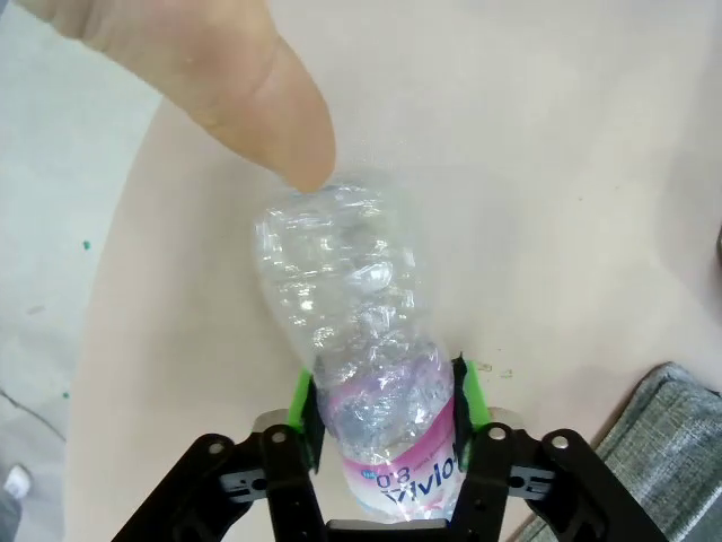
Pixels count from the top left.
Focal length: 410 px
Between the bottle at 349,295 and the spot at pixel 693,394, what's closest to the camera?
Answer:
The bottle at 349,295 is nearer the lens.
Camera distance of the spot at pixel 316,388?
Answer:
13.1 cm, roughly.
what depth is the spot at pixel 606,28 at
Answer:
Its depth is about 13.9 cm.
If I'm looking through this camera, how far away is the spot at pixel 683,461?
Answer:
About 14.6 cm from the camera.
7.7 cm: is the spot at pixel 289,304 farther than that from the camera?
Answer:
Yes.
